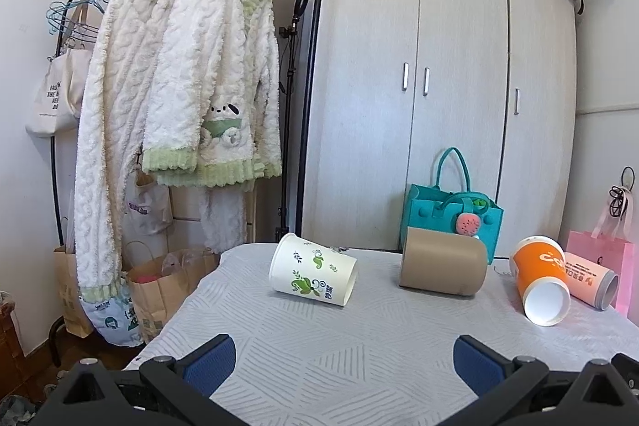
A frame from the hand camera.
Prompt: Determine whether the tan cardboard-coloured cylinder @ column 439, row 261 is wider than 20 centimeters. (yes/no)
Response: No

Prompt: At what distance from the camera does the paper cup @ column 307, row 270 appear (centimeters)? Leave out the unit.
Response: 33.5

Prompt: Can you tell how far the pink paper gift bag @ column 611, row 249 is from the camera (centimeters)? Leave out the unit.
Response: 81.2

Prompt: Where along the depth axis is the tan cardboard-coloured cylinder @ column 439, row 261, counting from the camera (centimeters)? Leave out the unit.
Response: 38.2

